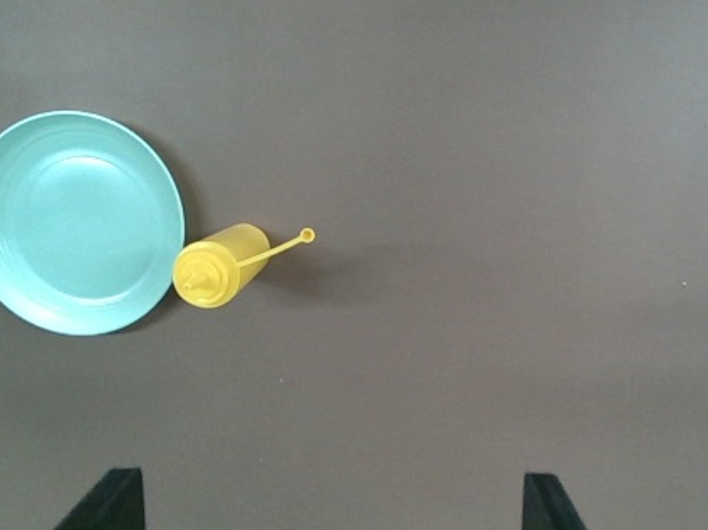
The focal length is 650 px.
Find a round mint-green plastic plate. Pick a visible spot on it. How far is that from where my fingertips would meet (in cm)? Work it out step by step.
Where the fingertips would meet: pixel (339, 487), depth ~ 16.4 cm
Round mint-green plastic plate: pixel (72, 210), depth ~ 58.7 cm
Forward = object depth - fingertip depth = 58.7 - 16.4 = 42.3 cm
Right of the fingertips ~ -27.0 cm
Down from the fingertips ~ -9.7 cm
Distance = sqrt(forward**2 + right**2 + down**2) = sqrt(42.3**2 + (-27.0)**2 + (-9.7)**2) = 51.1 cm
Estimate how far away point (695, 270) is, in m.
0.585
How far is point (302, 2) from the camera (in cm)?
56.1
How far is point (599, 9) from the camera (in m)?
0.557
